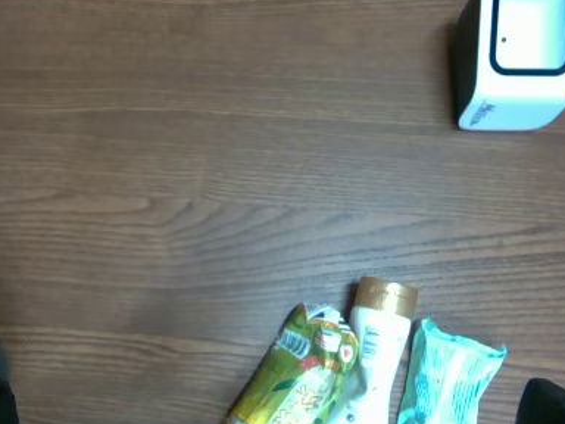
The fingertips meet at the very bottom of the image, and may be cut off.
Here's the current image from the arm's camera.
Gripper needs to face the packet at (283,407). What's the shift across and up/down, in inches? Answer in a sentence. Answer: To aim the arm at the packet at (283,407), jog it 0.8 in right and 8.0 in down.
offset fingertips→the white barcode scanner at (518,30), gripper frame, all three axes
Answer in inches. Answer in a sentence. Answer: In the tool frame, the white barcode scanner at (518,30) is offset from the fingertips by 8.7 in right, 2.1 in up and 14.5 in forward.
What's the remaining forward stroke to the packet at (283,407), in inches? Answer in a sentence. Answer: Along the tool axis, the packet at (283,407) sits beyond the tool tip by 7.8 in.
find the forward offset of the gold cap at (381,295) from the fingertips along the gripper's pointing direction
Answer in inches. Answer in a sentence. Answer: Looking down the gripper's axis, the fingertips are behind the gold cap at (381,295) by 9.7 in.
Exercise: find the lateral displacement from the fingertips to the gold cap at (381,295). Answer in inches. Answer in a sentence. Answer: I need to move sideways to line up with the gold cap at (381,295), and the move is 3.8 in right.
